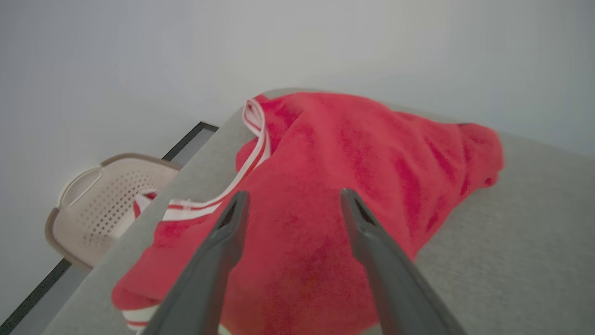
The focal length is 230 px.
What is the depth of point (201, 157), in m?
0.263
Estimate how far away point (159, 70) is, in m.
0.599
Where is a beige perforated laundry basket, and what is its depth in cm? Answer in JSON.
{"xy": [91, 217], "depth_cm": 52.2}
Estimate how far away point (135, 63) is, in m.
0.536
